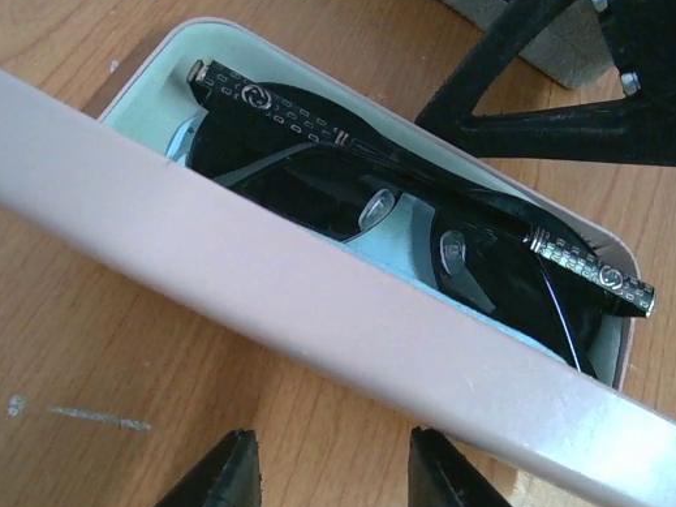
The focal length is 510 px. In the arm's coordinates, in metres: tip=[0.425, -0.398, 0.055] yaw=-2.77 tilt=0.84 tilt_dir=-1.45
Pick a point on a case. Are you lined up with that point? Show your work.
Case: pixel (98, 181)
Going straight down, the gripper lands at: (293, 466)
Error right in the picture ≈ -0.041 m
Error up in the picture ≈ 0.033 m
Picture right, in the arm's axes = (cos(yaw), sin(yaw)) = (cos(-2.77), sin(-2.77)) = (-0.932, -0.363)
Picture up, in the arm's axes = (-sin(yaw), cos(yaw)) = (0.363, -0.932)
Move = error right × picture right + error up × picture up = -0.041 × (-0.932, -0.363) + 0.033 × (0.363, -0.932) = (0.050, -0.016) m
Target = tip + move = (0.425, -0.398) + (0.050, -0.016) = (0.475, -0.414) m
Length of the move = √(0.050² + (-0.016)²) = 0.052 m
Lined up (within 0.02 m)? 0.052 ≥ 0.02, so no
